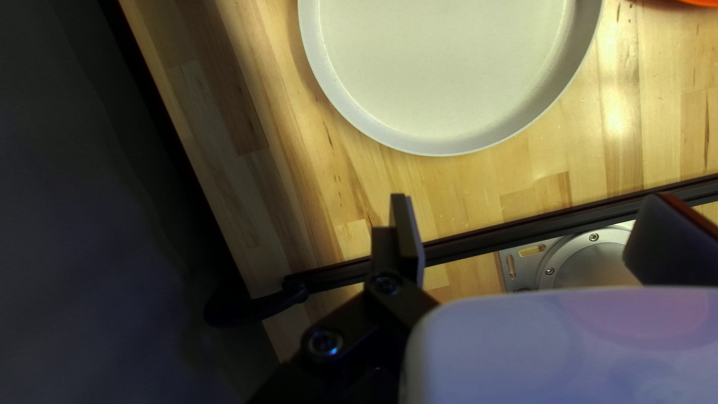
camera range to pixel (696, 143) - 15 in
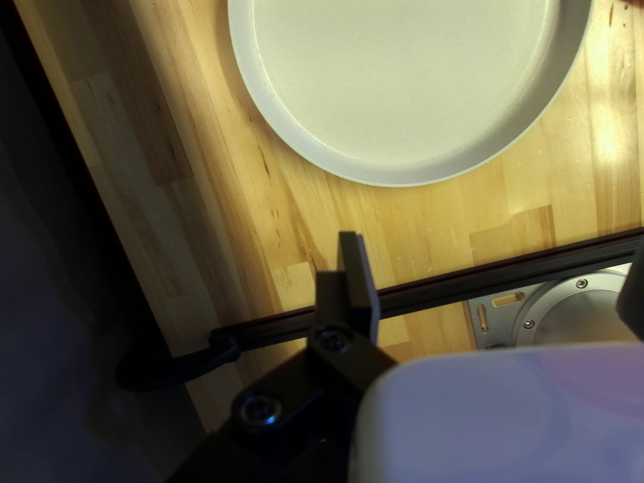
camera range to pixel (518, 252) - 17 in
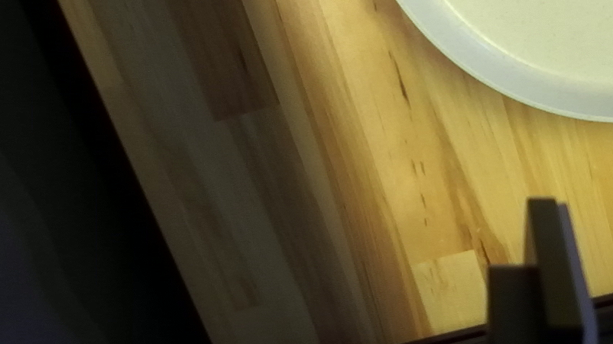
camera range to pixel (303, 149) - 16 in
